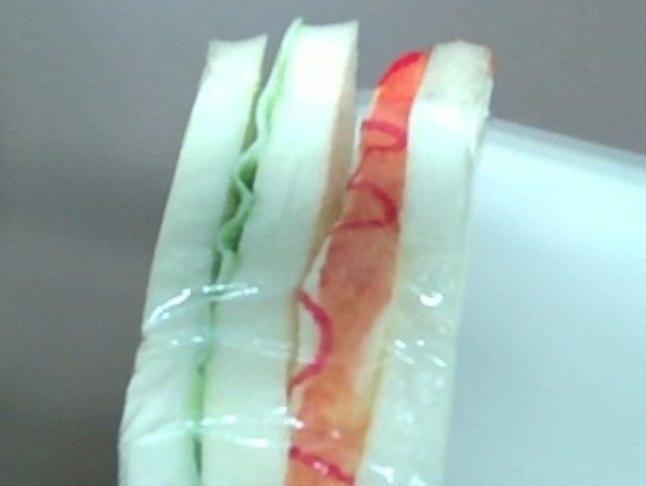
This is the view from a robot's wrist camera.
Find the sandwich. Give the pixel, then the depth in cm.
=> <306, 369>, 11.6 centimetres
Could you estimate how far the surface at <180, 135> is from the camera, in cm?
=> Looks like 36.2 centimetres.
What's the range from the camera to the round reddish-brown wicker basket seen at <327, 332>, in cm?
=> The camera can't see the round reddish-brown wicker basket from here.
